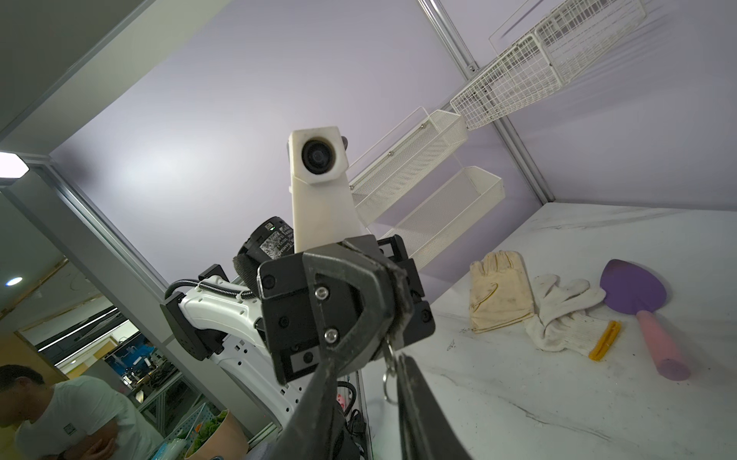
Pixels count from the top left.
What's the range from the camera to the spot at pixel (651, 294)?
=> 38.2 cm
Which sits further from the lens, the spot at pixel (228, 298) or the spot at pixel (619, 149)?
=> the spot at pixel (619, 149)
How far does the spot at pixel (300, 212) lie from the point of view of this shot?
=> 16.9 cm
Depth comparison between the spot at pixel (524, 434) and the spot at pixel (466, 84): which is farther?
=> the spot at pixel (466, 84)
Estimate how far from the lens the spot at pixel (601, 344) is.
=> 37.0 cm
